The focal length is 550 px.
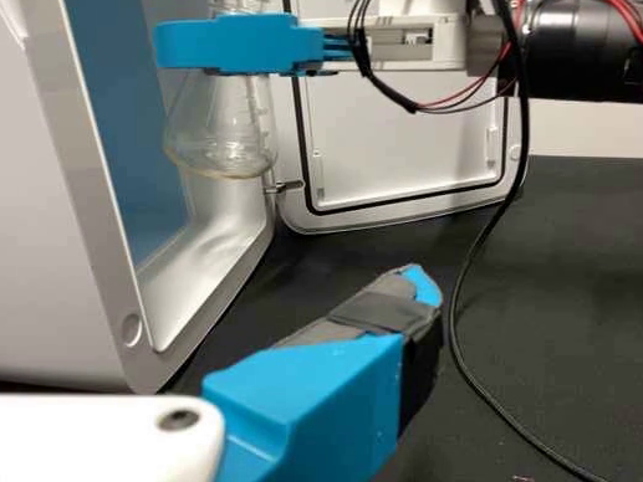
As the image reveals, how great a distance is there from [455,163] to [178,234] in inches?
10.83

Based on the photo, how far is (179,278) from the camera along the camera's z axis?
0.43 meters

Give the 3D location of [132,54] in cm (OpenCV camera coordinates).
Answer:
(-14.8, -14.7, 43.9)

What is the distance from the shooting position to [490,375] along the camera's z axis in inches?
13.18

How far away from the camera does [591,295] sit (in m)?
0.40

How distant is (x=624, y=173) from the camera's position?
610 mm

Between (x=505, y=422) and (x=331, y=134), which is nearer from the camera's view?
(x=505, y=422)

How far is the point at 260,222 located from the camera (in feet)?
1.68

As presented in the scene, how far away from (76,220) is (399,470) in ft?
0.65

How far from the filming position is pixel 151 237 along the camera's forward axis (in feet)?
1.55

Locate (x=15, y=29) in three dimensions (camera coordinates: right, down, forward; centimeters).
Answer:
(-12.4, -8.7, 23.1)

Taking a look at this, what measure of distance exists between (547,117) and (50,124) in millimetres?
563

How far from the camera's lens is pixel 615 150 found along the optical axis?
64.0cm

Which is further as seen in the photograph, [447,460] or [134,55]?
[134,55]

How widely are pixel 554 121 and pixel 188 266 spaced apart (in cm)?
45.7

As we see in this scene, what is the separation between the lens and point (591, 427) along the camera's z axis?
0.955ft

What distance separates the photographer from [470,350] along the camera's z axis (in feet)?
1.17

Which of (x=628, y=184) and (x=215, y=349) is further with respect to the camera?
(x=628, y=184)

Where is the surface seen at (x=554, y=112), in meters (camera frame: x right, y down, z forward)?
(0.271, -0.150, 0.644)

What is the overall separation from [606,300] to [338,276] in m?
0.20

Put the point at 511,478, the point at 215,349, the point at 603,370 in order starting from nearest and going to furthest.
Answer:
1. the point at 511,478
2. the point at 603,370
3. the point at 215,349

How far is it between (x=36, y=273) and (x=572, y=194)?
498 mm

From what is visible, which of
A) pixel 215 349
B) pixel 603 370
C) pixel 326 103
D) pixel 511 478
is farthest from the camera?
pixel 326 103
